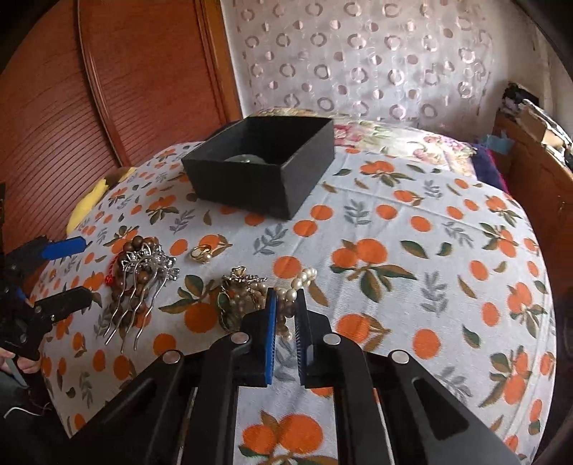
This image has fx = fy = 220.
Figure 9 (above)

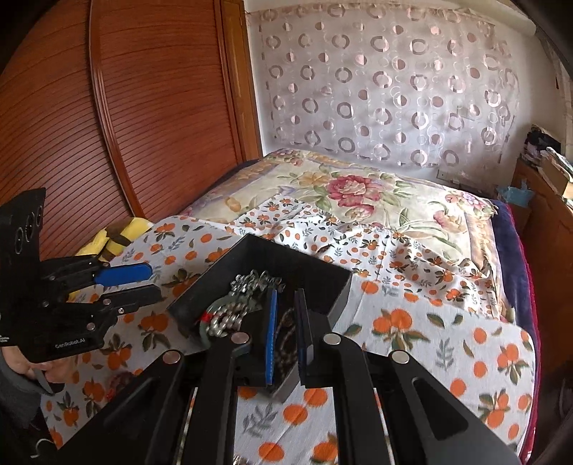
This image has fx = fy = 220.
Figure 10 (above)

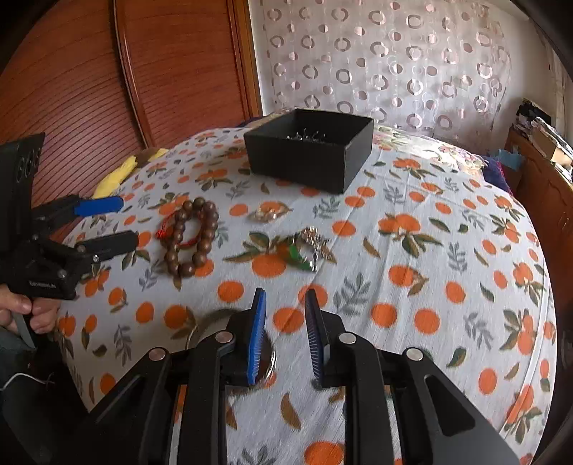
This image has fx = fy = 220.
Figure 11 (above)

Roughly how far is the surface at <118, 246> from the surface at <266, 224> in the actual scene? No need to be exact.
approximately 13 cm
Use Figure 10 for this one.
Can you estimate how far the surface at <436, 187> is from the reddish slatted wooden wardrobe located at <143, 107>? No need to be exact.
approximately 141 cm
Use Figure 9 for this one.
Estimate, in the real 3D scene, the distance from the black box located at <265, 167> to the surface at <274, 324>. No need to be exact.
approximately 12 cm
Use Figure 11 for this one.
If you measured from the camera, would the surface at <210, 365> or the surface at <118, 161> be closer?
the surface at <210, 365>
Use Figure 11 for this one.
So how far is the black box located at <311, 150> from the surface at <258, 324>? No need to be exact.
approximately 18 cm
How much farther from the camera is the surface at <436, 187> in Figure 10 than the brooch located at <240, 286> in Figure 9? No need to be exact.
76 cm
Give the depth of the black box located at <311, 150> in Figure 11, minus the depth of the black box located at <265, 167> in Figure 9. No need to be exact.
4 cm
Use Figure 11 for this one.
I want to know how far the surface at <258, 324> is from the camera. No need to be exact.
approximately 9 cm
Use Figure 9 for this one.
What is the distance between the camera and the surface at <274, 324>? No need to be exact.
approximately 9 cm
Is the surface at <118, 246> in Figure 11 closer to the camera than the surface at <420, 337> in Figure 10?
yep
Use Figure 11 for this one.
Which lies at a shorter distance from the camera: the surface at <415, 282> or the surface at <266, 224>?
the surface at <415, 282>
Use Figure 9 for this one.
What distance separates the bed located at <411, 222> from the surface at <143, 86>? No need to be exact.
approximately 110 cm
